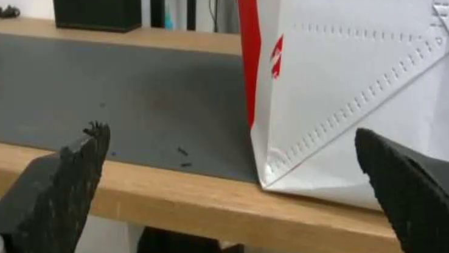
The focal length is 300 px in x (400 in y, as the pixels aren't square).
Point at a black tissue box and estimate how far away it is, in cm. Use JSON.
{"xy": [106, 5], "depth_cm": 77.3}
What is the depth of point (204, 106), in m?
0.406
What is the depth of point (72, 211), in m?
0.094
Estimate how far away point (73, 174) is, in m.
0.096
